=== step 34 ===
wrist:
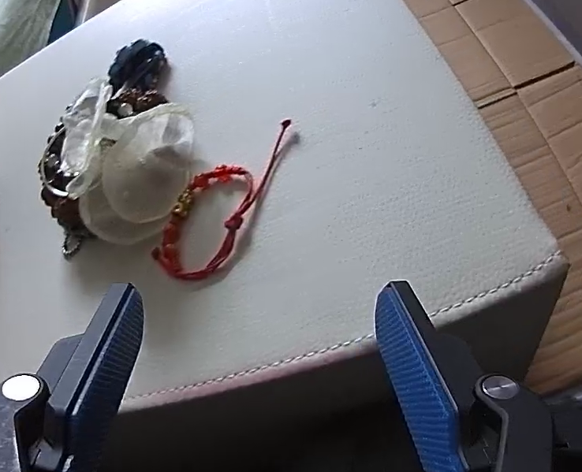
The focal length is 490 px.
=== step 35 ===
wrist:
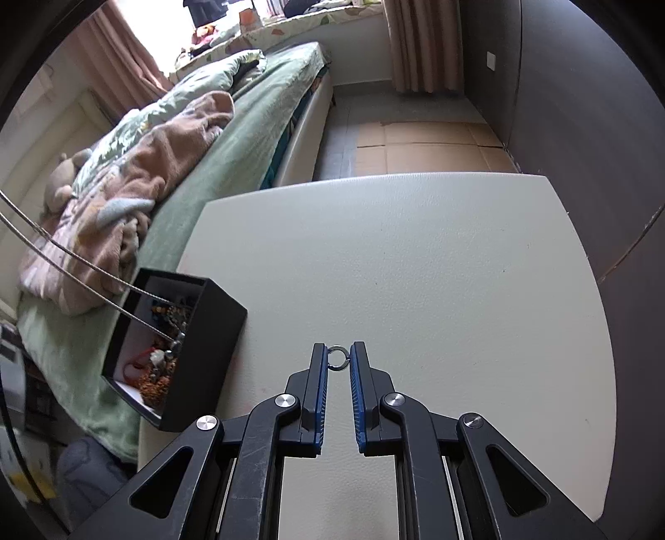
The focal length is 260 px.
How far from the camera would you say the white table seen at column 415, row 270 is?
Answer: Close to 7.7 in.
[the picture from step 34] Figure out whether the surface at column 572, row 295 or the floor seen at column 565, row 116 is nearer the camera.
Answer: The surface at column 572, row 295 is nearer the lens.
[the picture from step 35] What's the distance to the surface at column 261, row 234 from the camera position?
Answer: It's about 9.9 in away.
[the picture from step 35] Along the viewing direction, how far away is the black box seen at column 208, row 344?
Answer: Maybe 6.5 in.
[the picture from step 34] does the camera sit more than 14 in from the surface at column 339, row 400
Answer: nope
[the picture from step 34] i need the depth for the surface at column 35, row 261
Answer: That's 10.5 in.
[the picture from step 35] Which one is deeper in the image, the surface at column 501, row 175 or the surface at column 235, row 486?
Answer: The surface at column 501, row 175, it's more distant.
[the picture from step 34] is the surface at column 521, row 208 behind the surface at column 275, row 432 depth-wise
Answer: nope
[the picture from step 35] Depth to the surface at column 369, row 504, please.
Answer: Around 4.8 in.
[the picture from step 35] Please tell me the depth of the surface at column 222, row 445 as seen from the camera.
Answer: The depth is 2.4 in.
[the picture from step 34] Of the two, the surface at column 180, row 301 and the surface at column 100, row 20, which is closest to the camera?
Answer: The surface at column 180, row 301 is closer.
